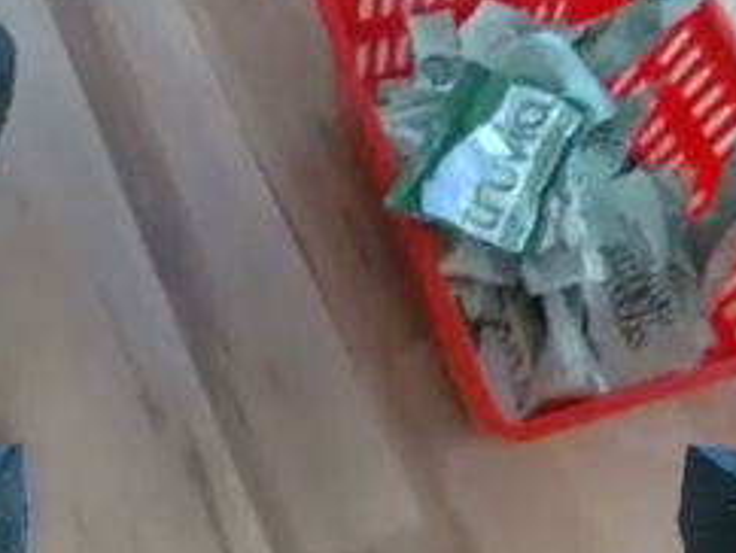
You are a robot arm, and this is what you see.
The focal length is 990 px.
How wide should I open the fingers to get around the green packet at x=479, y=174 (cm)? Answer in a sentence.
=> The real-world width of the green packet at x=479, y=174 is close to 3.2 cm.
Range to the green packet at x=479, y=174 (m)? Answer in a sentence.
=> The camera is separated from the green packet at x=479, y=174 by 0.253 m.
